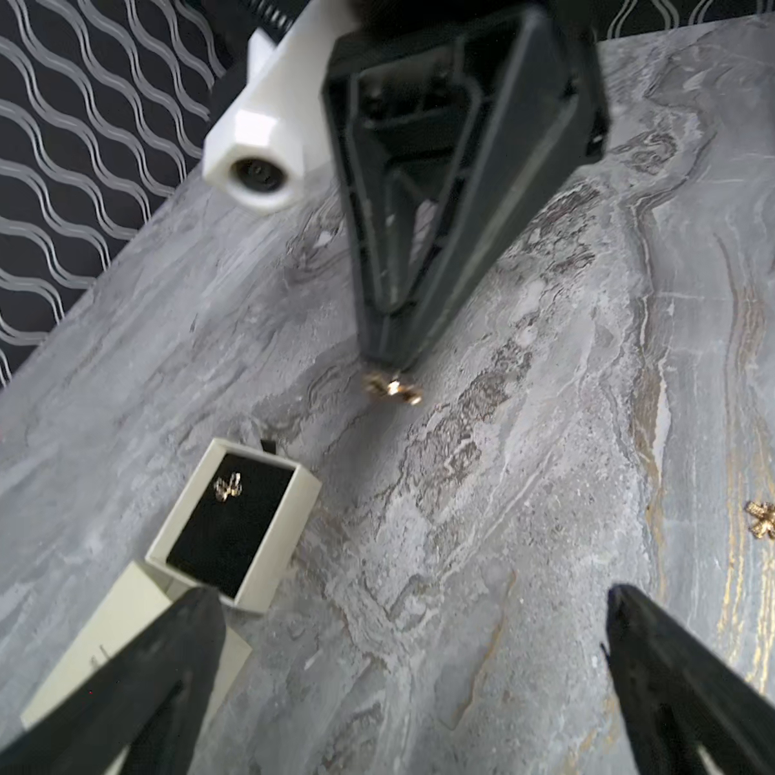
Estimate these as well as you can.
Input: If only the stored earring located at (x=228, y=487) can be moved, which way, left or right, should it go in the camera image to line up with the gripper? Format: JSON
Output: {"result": "right"}
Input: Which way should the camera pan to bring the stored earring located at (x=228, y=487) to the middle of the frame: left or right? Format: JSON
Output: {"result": "left"}
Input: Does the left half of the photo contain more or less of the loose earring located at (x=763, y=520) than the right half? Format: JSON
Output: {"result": "less"}
